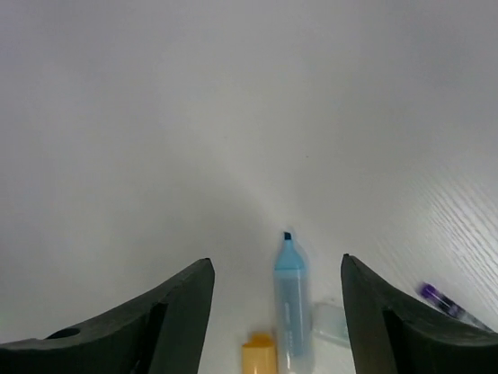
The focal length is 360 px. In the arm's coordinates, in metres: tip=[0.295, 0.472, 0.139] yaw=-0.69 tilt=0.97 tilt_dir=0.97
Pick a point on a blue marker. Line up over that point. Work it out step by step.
Blue marker: at (290, 271)
Spot straight below the gripper: (302, 258)
Gap right in the picture ≈ -0.008 m
Gap up in the picture ≈ -0.009 m
Picture right, in the arm's axes = (cos(yaw), sin(yaw)) = (cos(-0.69), sin(-0.69)) = (0.771, -0.637)
Picture up, in the arm's axes = (-sin(yaw), cos(yaw)) = (0.637, 0.771)
Move = gap right × picture right + gap up × picture up = -0.008 × (0.771, -0.637) + (-0.009) × (0.637, 0.771) = (-0.012, -0.002) m
Target = tip + move = (0.295, 0.472) + (-0.012, -0.002) = (0.283, 0.470) m
Distance to move = √((-0.012)² + (-0.002)²) = 0.012 m
Already lined up (within 0.02 m)? 0.012 < 0.02, so yes
